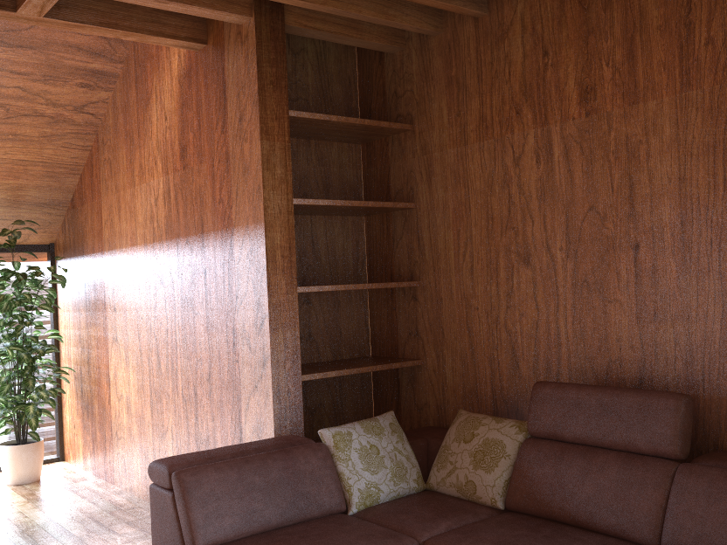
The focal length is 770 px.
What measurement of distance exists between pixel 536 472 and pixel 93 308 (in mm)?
3279

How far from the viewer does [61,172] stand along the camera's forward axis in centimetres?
501

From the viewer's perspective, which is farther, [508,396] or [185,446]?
[185,446]

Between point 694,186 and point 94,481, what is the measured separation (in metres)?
3.98

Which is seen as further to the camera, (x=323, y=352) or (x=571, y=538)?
(x=323, y=352)

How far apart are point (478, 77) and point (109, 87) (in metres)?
2.30

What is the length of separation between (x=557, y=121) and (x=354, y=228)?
133cm

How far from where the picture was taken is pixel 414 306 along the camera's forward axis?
12.4 feet

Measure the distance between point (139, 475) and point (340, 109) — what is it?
235cm

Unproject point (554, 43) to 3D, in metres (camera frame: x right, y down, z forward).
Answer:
(0.75, -0.91, 3.05)

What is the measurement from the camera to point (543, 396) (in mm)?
2857

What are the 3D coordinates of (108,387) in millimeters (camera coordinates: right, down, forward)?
(-1566, 708, 4804)

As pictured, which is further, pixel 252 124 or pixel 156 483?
pixel 252 124

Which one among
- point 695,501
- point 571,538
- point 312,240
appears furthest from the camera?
point 312,240

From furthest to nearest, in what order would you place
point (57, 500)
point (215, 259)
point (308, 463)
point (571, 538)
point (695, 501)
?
point (57, 500)
point (215, 259)
point (308, 463)
point (571, 538)
point (695, 501)

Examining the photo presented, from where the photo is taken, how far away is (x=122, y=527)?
12.8ft

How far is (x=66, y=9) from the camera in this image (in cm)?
322

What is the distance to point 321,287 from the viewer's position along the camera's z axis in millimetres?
3390

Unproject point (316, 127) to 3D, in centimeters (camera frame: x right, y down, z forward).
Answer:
(-22, -67, 361)

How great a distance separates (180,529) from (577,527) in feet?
4.38

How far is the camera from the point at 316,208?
11.6 ft

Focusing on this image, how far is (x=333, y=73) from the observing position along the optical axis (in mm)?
3994

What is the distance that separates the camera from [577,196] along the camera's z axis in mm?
2984
